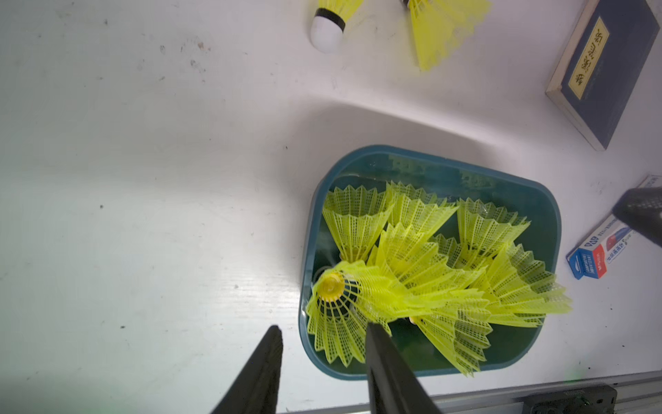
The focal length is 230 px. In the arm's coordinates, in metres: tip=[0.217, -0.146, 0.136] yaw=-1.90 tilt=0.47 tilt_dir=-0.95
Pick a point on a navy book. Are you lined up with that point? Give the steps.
Navy book: at (598, 85)
Spot straight below the gripper: (299, 274)
Error right in the image ≈ 0.392 m
Error up in the image ≈ 0.173 m
Image right, in the arm's axes = (cos(yaw), sin(yaw)) = (cos(-1.90), sin(-1.90)) = (-0.323, -0.946)
Image up, in the arm's axes = (-sin(yaw), cos(yaw)) = (0.946, -0.323)
Move = error right × image right + error up × image up = 0.392 × (-0.323, -0.946) + 0.173 × (0.946, -0.323) = (0.037, -0.427) m
Goal = tip + move = (0.217, -0.146) + (0.037, -0.427) = (0.254, -0.573) m
Length of the move = √(0.037² + (-0.427)²) = 0.429 m
Lined up (within 0.02 m)? 0.429 ≥ 0.02, so no
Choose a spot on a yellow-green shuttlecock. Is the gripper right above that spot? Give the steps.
Yellow-green shuttlecock: at (444, 20)
Spot straight below the gripper: (299, 274)
Error right in the image ≈ 0.137 m
Error up in the image ≈ 0.193 m
Image right, in the arm's axes = (cos(yaw), sin(yaw)) = (cos(-1.90), sin(-1.90)) = (-0.323, -0.946)
Image up, in the arm's axes = (-sin(yaw), cos(yaw)) = (0.946, -0.323)
Move = error right × image right + error up × image up = 0.137 × (-0.323, -0.946) + 0.193 × (0.946, -0.323) = (0.138, -0.192) m
Goal = tip + move = (0.217, -0.146) + (0.138, -0.192) = (0.355, -0.338) m
Length of the move = √(0.138² + (-0.192)²) = 0.236 m
Lined up (within 0.02 m)? 0.236 ≥ 0.02, so no
